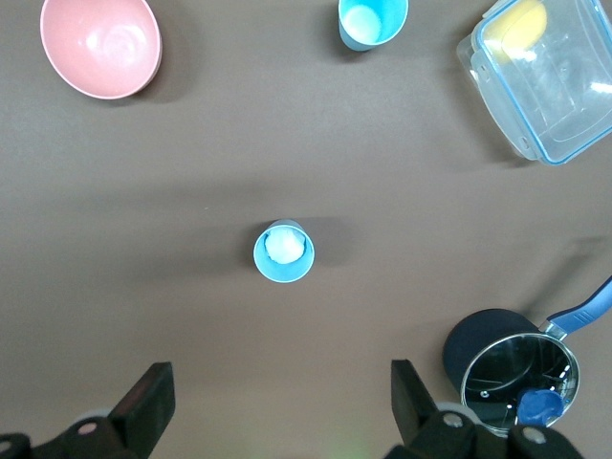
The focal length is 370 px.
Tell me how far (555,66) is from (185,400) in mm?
715

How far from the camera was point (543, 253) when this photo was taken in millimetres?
563

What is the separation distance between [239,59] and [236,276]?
0.305m

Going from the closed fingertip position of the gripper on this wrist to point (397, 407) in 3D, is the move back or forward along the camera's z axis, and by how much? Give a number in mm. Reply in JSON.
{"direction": "back", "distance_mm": 25}

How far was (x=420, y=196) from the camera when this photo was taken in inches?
21.11

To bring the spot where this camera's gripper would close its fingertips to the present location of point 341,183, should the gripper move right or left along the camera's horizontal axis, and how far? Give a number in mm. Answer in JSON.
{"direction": "right", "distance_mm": 59}

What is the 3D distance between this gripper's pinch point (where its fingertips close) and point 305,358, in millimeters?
458

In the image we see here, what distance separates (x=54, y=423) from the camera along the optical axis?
0.616 m

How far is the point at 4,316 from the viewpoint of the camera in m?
0.565

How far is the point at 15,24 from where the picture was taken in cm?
46.8

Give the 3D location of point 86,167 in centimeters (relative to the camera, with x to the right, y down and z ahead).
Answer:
(-31.0, -8.8, 51.3)

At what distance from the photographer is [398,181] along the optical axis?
53.0cm

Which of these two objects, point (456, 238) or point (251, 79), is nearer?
point (251, 79)

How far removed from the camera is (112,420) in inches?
4.41

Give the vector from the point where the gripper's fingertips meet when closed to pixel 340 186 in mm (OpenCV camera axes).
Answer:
(57, -123, 367)

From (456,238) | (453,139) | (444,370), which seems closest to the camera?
(453,139)

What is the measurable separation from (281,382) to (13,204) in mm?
481

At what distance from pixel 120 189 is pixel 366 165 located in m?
0.351

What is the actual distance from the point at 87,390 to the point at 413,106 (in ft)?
2.210

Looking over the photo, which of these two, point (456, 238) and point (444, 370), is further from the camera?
point (444, 370)

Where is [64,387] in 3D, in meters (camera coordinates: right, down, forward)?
(-0.399, 0.257, 0.599)

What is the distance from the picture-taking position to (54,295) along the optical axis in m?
0.559

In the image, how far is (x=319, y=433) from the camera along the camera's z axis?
0.637 meters

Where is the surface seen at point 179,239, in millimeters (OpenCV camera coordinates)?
(-189, 13, 543)

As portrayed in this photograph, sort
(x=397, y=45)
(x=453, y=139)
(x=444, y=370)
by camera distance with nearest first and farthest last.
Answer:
(x=397, y=45), (x=453, y=139), (x=444, y=370)

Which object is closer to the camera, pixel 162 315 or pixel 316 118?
pixel 316 118

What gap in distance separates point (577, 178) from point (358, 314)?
0.379m
